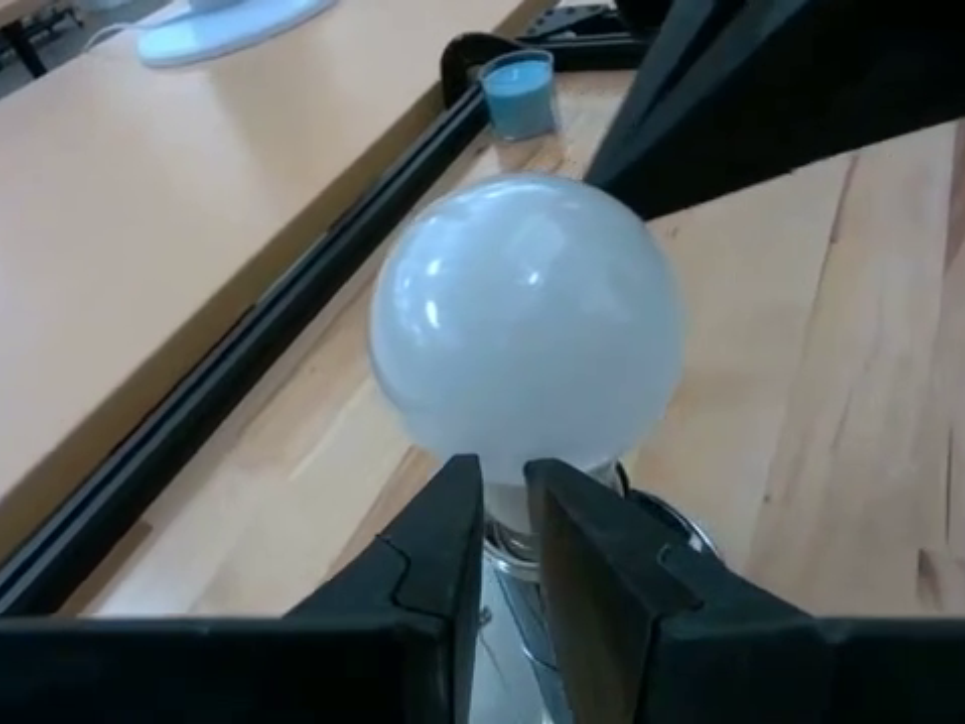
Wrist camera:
1. What's the grasp width for the bulb located at [526, 303] in millimeters?
~59mm
